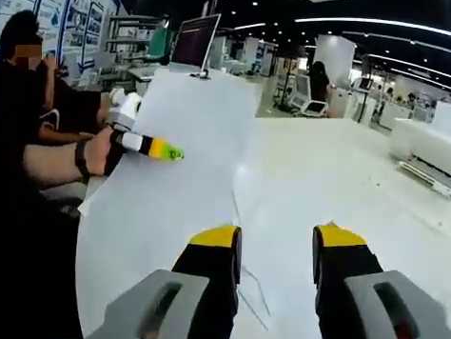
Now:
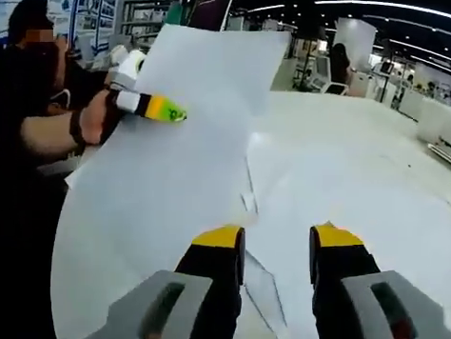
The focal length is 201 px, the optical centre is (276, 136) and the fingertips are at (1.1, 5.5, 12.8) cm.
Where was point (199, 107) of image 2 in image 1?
[193, 146]
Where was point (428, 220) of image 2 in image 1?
[393, 232]
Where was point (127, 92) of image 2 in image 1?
[131, 134]
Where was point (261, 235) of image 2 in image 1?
[250, 251]
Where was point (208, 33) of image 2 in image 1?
[198, 80]
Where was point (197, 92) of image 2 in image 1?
[188, 131]
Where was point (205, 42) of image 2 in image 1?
[195, 88]
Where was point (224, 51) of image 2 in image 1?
[211, 96]
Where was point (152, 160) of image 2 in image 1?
[155, 193]
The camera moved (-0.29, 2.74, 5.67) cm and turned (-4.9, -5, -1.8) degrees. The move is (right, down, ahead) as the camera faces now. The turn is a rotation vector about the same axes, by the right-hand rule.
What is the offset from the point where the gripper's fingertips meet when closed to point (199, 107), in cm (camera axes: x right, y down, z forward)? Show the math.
Same point in image 1: (193, 146)
Lens distortion: too large to triangulate
Estimated depth ~ 21.5 cm
Right of the camera ~ -8.8 cm
Down from the camera ~ -3.4 cm
From the fingertips = (right, down, depth) - fingertips = (-8.8, -3.4, 21.5) - (1.1, 5.5, 12.8) = (-9.9, -8.9, 8.7) cm
If I closed now, would that point be between the fingertips? no
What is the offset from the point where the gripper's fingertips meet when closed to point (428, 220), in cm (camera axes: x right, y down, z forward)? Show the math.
Same point in image 1: (393, 232)
Lens distortion: too large to triangulate
Estimated depth ~ 21.8 cm
Right of the camera ~ 22.9 cm
Down from the camera ~ 12.6 cm
From the fingertips = (right, down, depth) - fingertips = (22.9, 12.6, 21.8) - (1.1, 5.5, 12.8) = (21.8, 7.1, 9.0) cm
If I closed now, would that point be between the fingertips? no
